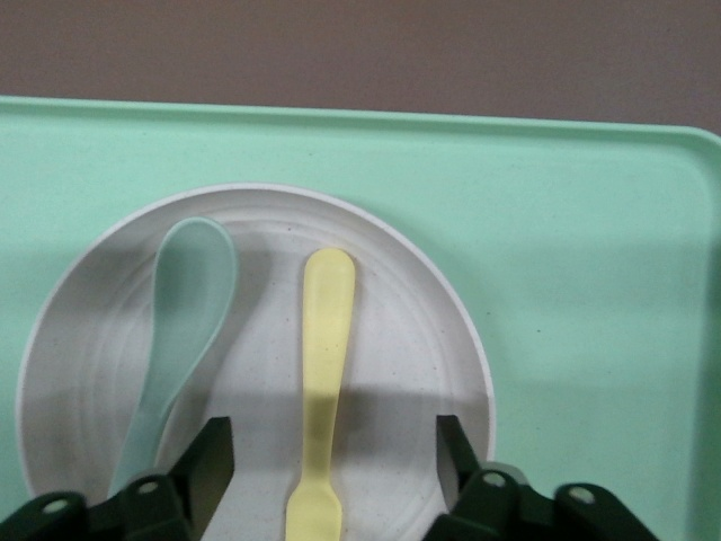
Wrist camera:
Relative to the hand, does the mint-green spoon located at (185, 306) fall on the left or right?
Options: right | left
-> left
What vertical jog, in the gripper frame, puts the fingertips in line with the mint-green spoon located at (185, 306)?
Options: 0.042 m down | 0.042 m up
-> 0.042 m up
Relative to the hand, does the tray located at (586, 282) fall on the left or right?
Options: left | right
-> right
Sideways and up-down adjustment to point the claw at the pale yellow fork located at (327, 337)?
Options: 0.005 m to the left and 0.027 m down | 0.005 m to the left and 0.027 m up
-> 0.005 m to the left and 0.027 m up
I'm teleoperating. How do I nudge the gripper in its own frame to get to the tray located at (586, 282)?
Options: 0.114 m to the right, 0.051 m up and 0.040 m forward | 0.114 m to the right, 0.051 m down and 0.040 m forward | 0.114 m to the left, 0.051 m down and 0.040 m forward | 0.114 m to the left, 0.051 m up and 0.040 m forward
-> 0.114 m to the right, 0.051 m up and 0.040 m forward
